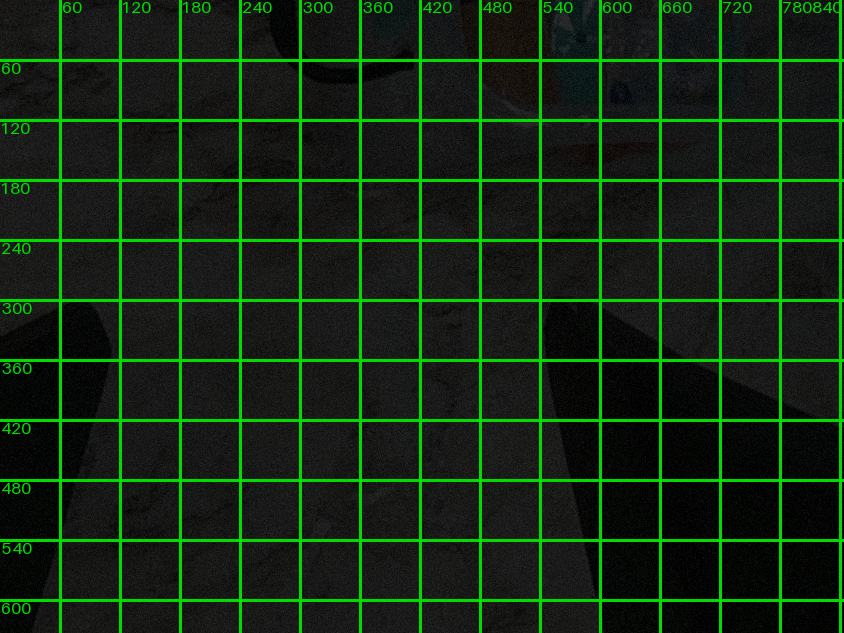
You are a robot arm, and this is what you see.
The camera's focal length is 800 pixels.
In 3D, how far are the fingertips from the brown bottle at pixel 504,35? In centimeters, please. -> 19
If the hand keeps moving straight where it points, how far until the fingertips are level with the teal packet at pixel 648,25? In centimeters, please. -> 19
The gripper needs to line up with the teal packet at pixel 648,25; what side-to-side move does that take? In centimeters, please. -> right by 13
